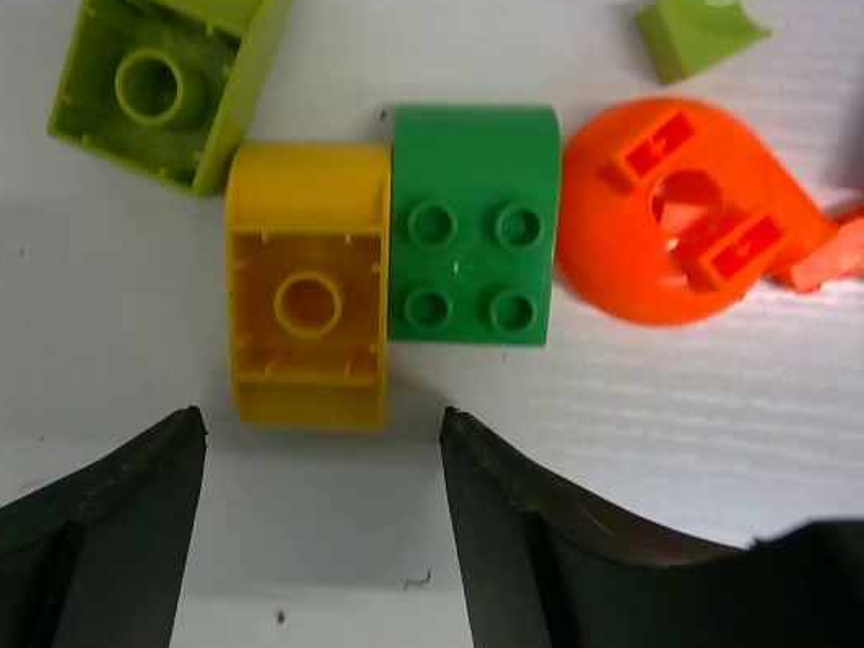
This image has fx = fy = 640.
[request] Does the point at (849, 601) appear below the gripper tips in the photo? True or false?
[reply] true
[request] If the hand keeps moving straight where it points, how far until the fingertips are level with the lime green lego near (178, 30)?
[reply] around 42 mm
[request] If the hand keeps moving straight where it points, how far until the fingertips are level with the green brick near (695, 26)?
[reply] around 38 mm
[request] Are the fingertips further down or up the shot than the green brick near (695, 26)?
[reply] down
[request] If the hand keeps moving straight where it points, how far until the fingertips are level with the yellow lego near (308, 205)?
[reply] around 17 mm
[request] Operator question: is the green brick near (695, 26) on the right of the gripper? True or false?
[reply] true
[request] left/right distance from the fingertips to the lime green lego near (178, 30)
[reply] 26 mm to the left
